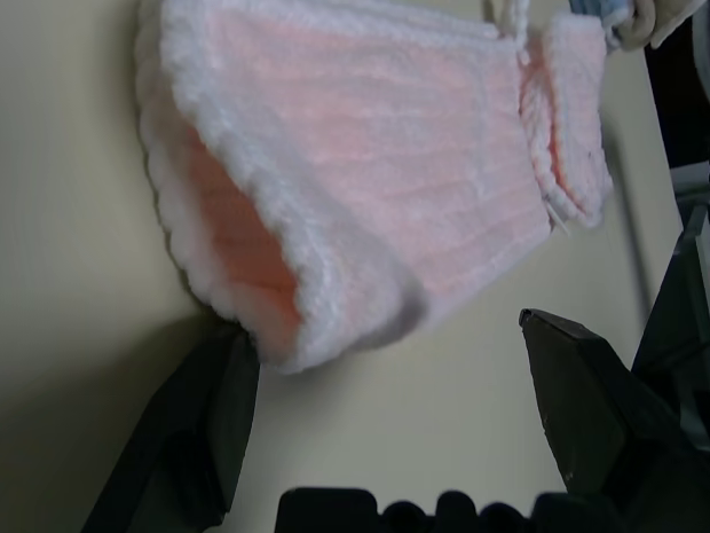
1. How far does the surface at column 417, row 38 lie from the point of view of this shot?
That's 18.7 cm.
2. How far is the surface at column 417, row 38 away from the surface at column 563, row 284?
Best guess: 20.9 cm.
3. Straight-line distance, the surface at column 261, row 141 to the surface at column 260, row 425?
~8.3 cm
